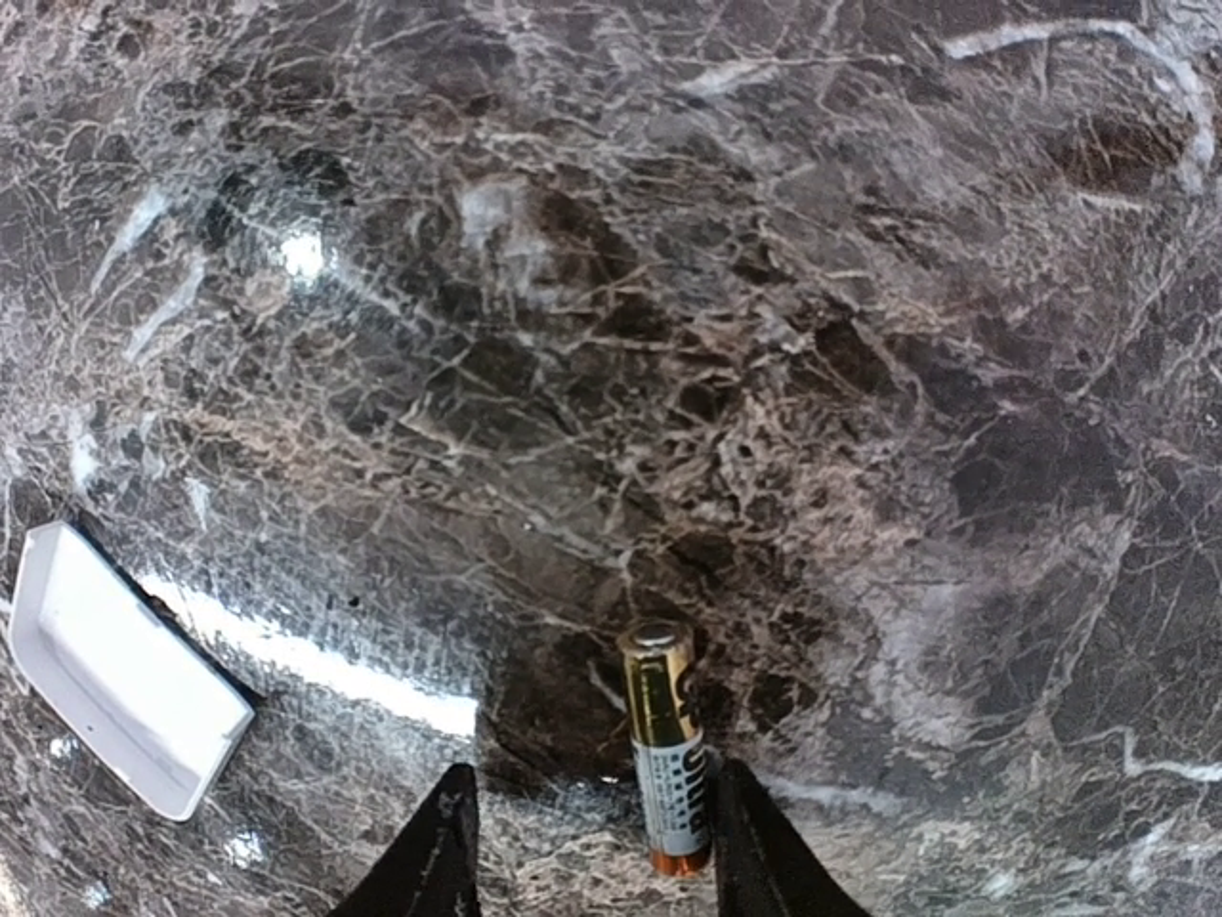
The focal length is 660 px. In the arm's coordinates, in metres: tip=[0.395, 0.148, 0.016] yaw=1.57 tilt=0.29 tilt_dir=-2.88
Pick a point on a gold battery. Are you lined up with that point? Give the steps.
Gold battery: at (659, 650)
Going straight down, the gripper lands at: (597, 779)
Error right in the image ≈ 0.009 m
Error up in the image ≈ 0.028 m
Image right, in the arm's axes = (cos(yaw), sin(yaw)) = (cos(1.57), sin(1.57)) = (0.001, 1.000)
Image up, in the arm's axes = (-sin(yaw), cos(yaw)) = (-1.000, 0.001)
Move = error right · image right + error up · image up = 0.009 · (0.001, 1.000) + 0.028 · (-1.000, 0.001) = (-0.028, 0.009) m
Target = tip + move = (0.395, 0.148) + (-0.028, 0.009) = (0.367, 0.157) m
Distance to move = √((-0.028)² + 0.009²) = 0.029 m
Lined up (within 0.02 m)? 0.029 ≥ 0.02, so no
